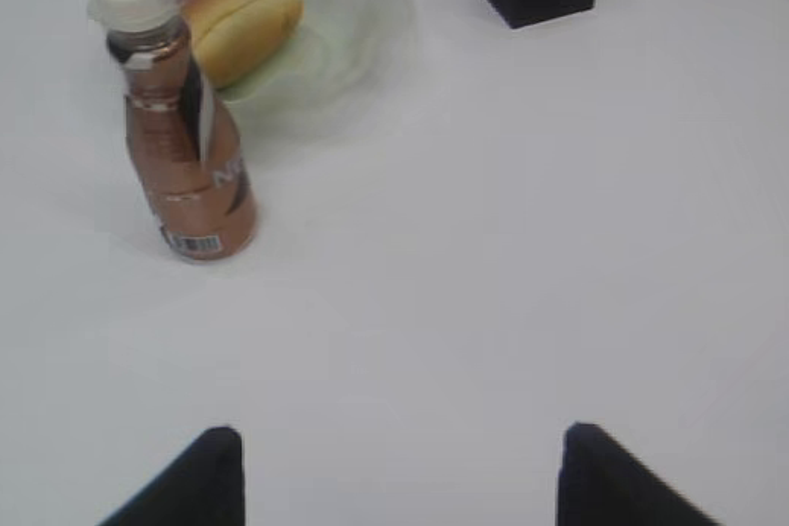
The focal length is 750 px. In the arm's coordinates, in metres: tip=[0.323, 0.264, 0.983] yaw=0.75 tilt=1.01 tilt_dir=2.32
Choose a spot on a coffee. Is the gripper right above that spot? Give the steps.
Coffee: pixel (181, 140)
Where the gripper would land: below the image
Offset right in the image ≈ -0.103 m
Offset up in the image ≈ 0.224 m
Image right, in the arm's axes = (cos(yaw), sin(yaw)) = (cos(0.75), sin(0.75)) = (0.732, 0.682)
Image up, in the arm's axes = (-sin(yaw), cos(yaw)) = (-0.682, 0.732)
Move = offset right * image right + offset up * image up = -0.103 * (0.732, 0.682) + 0.224 * (-0.682, 0.732) = (-0.228, 0.094) m
Goal = tip + move = (0.323, 0.264) + (-0.228, 0.094) = (0.095, 0.358) m
Length of the move = sqrt((-0.228)^2 + 0.094^2) = 0.247 m
Lined up (within 0.02 m)? 0.247 >= 0.02, so no
